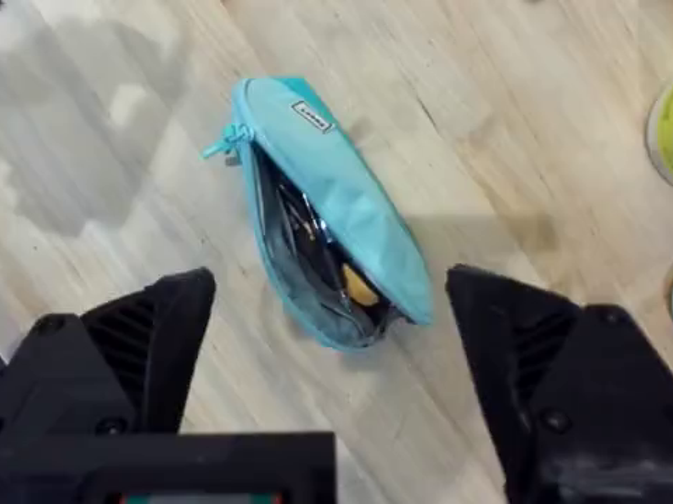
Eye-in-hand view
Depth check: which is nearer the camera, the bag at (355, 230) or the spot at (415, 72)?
The bag at (355, 230).
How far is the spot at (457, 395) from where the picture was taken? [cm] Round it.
46 centimetres.
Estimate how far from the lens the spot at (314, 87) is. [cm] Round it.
44 centimetres.
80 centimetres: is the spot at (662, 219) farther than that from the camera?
No.
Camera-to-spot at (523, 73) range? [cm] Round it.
43 centimetres.
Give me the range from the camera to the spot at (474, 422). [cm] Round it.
46 centimetres.
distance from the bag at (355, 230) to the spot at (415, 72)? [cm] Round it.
16 centimetres.
